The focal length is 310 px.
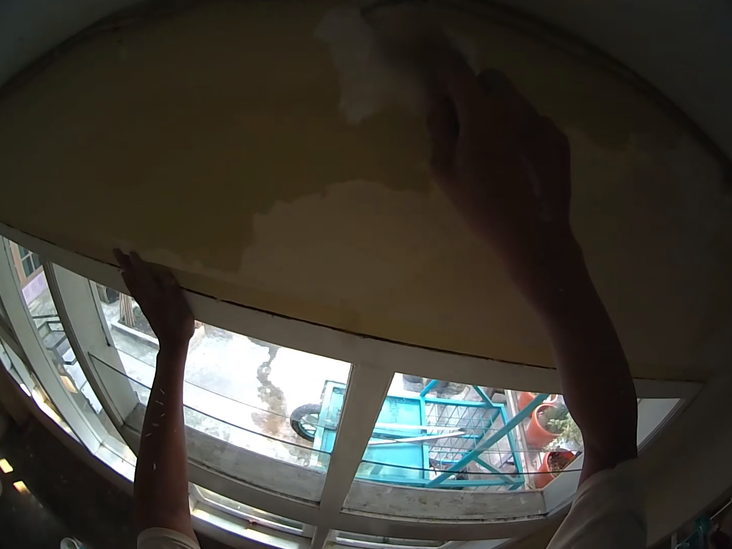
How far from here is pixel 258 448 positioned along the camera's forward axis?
92.84 inches

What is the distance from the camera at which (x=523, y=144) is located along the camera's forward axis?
5.22 inches

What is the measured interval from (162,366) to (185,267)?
0.16 metres

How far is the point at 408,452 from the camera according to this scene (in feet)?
5.04

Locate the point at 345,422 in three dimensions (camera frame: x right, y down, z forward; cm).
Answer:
(-3.0, 21.6, 42.1)

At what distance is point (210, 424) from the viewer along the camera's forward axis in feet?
8.57

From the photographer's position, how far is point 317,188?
0.24 metres

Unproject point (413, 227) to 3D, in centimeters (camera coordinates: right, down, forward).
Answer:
(3.7, -3.7, 24.2)

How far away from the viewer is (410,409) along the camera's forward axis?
180.7 centimetres

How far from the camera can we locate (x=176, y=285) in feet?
1.12

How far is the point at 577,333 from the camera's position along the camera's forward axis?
0.561 feet

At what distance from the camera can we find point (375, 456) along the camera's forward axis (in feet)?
4.94

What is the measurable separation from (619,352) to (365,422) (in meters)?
0.34

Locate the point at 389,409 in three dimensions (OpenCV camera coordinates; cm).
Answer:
(13.9, 81.1, 176.1)
